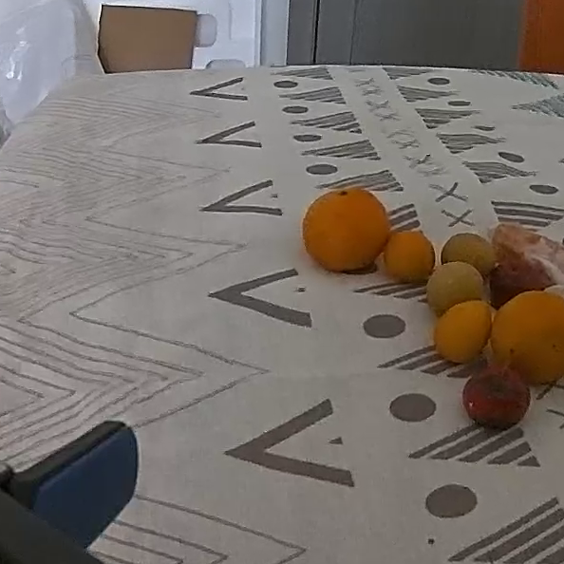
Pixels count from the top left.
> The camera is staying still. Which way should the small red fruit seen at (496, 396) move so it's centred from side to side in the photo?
left
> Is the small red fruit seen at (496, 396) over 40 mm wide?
no
